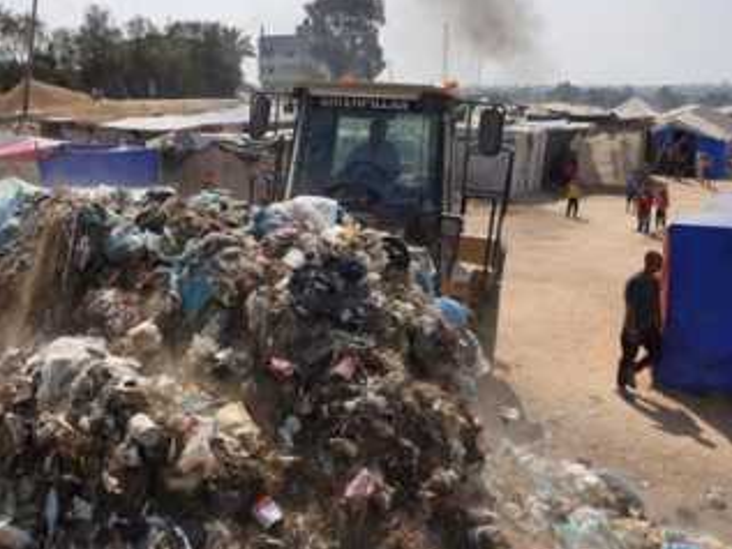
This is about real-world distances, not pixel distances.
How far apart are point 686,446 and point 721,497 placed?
3.42ft

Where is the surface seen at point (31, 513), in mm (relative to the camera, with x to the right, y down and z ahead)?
(-1646, 1183, 3592)

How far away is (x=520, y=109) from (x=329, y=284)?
2659 centimetres

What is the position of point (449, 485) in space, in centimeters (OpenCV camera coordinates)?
(42, 111, 421)

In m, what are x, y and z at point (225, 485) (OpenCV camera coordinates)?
(-0.68, 1.03, 3.71)

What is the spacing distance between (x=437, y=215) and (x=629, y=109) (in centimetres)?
3034

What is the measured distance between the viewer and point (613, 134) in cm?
2829

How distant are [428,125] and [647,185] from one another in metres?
14.3

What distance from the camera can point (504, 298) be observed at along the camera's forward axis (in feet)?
40.7

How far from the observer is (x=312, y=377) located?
14.6ft

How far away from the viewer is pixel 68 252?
5.25 m

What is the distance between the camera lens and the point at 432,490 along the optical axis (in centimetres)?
417

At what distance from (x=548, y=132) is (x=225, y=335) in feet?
74.7

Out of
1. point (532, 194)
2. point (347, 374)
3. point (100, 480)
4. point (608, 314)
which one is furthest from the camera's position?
point (532, 194)

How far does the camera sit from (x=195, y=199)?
20.0 ft

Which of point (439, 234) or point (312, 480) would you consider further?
point (439, 234)

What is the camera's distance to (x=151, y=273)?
511 centimetres

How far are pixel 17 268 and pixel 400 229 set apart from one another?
324 cm

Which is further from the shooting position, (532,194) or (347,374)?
(532,194)

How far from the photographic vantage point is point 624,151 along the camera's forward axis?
27962mm

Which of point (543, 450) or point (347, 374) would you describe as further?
point (543, 450)

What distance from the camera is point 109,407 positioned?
3.83m

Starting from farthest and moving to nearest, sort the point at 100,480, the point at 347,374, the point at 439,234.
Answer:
1. the point at 439,234
2. the point at 347,374
3. the point at 100,480
